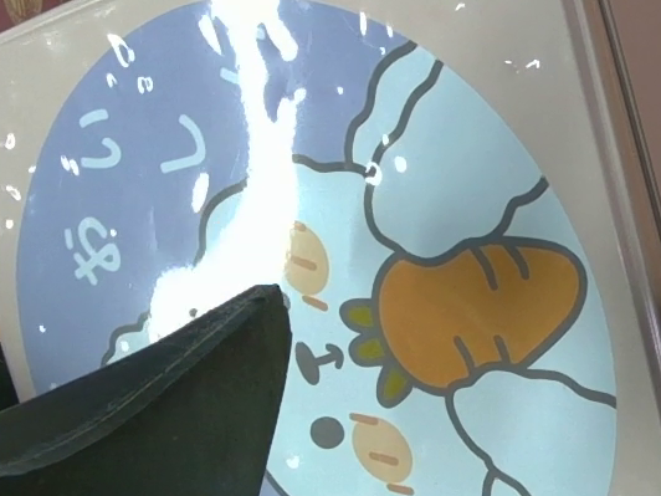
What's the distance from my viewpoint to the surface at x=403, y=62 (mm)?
Approximately 154 mm.
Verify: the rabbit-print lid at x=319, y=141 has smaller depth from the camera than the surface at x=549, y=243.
No.
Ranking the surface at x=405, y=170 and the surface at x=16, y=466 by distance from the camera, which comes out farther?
The surface at x=405, y=170.
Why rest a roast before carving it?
Resting lets the juices settle so that less runs out when the meat is cut.
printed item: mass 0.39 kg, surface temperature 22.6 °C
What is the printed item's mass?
0.39 kg
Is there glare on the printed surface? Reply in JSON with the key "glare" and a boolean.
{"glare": true}
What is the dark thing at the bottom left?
It looks like a dark finger or jaw of the gripper.
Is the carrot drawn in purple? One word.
No
